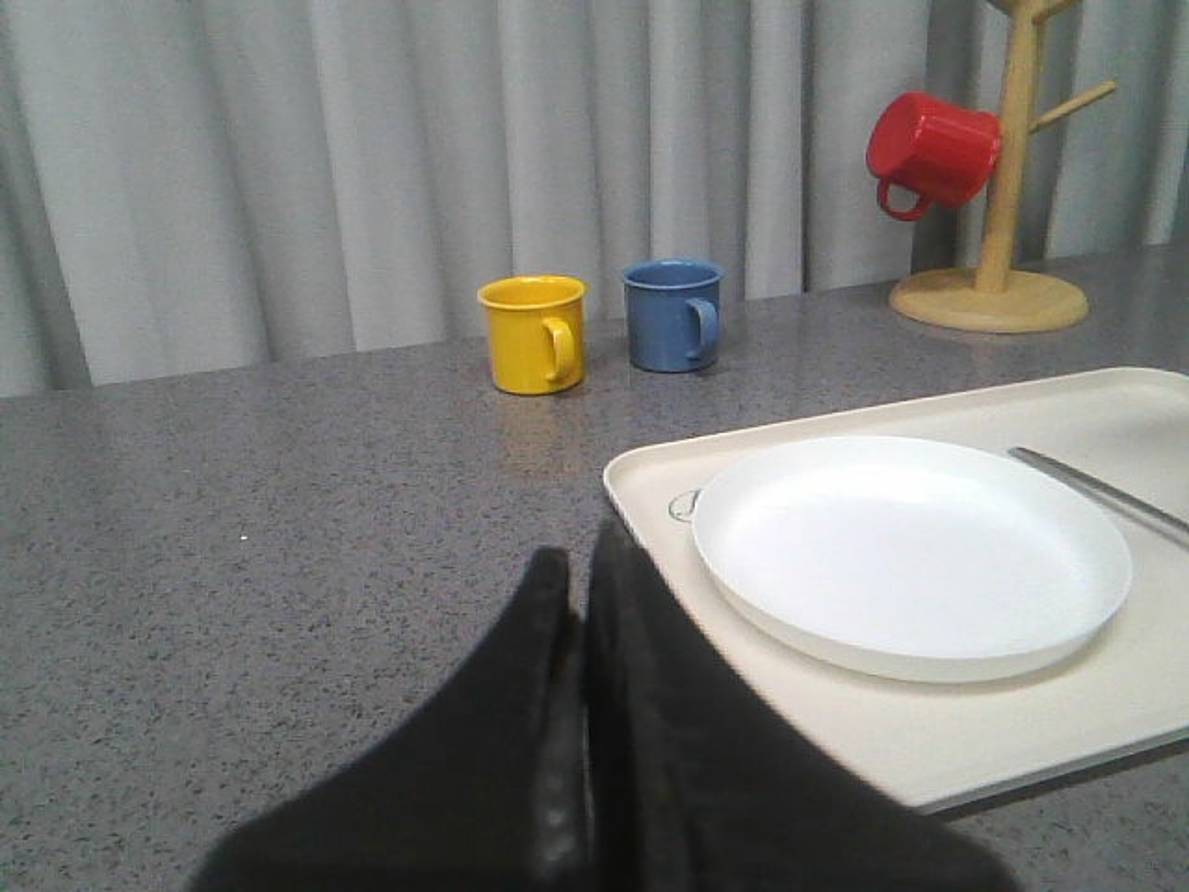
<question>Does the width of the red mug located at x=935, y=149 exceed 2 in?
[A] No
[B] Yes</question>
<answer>B</answer>
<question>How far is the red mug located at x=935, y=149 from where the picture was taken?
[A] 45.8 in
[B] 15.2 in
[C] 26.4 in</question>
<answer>C</answer>
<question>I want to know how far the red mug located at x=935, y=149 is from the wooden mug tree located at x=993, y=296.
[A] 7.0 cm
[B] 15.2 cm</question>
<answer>B</answer>
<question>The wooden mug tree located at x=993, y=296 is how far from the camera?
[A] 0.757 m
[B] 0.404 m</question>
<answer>A</answer>
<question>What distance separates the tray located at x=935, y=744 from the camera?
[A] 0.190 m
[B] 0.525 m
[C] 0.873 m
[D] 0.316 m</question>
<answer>D</answer>
